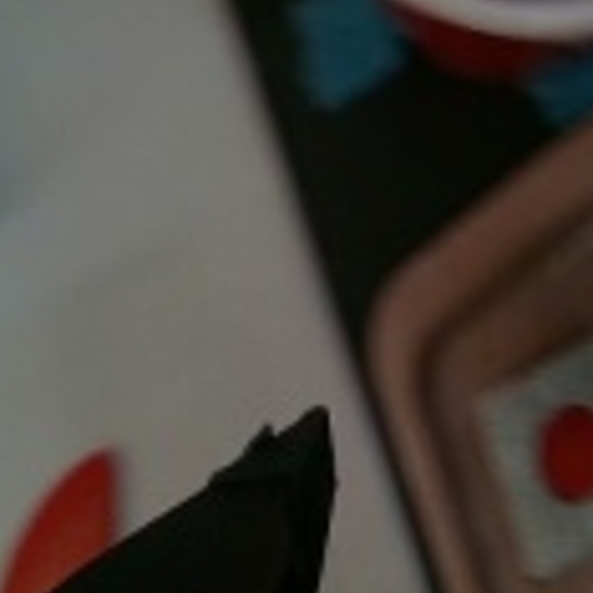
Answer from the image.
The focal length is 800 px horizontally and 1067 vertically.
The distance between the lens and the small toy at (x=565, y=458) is 20.1 cm.
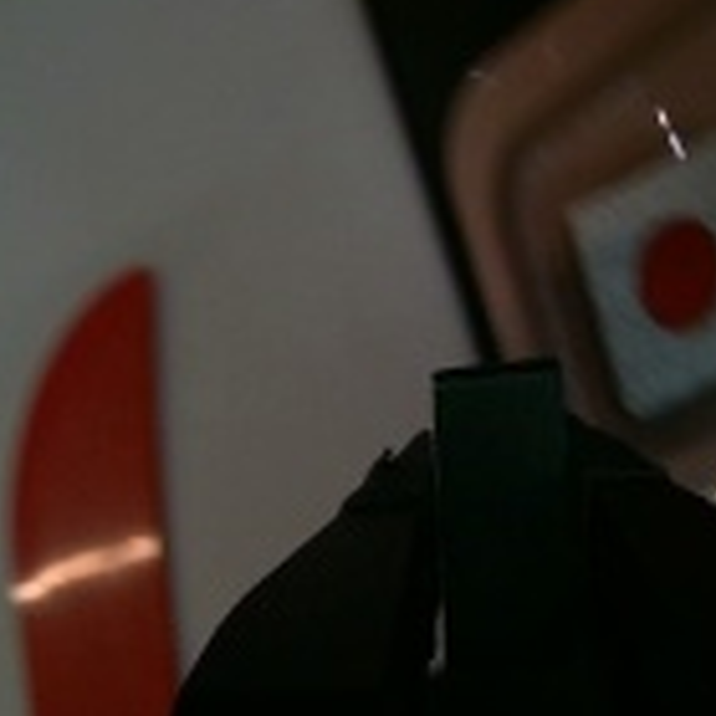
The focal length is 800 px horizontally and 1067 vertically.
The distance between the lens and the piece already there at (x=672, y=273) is 17.4 cm.
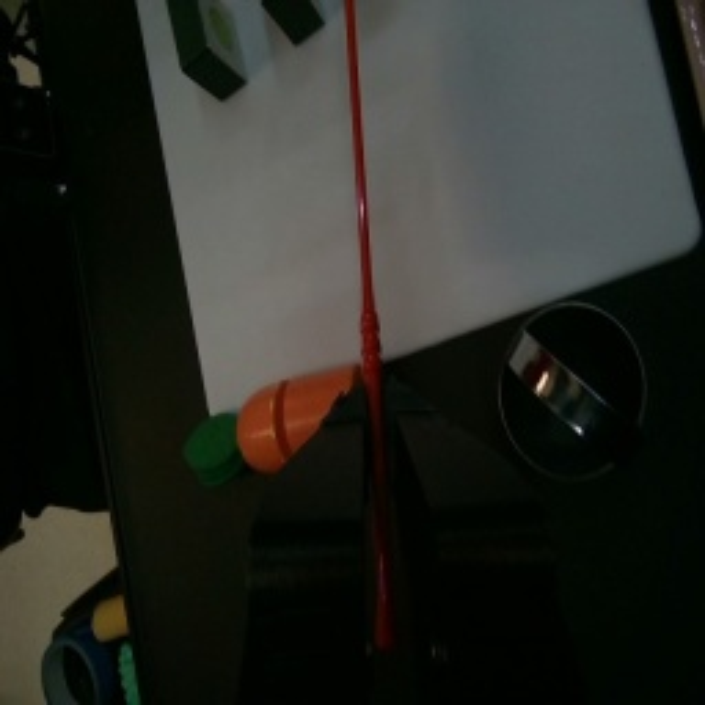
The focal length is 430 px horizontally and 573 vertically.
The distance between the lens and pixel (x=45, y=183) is 33.3 cm.
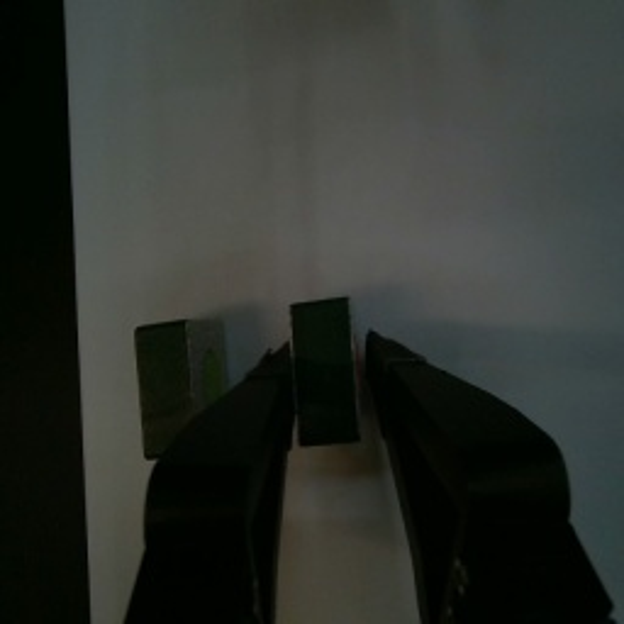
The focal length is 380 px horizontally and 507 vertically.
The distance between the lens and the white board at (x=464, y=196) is 15.6 cm.
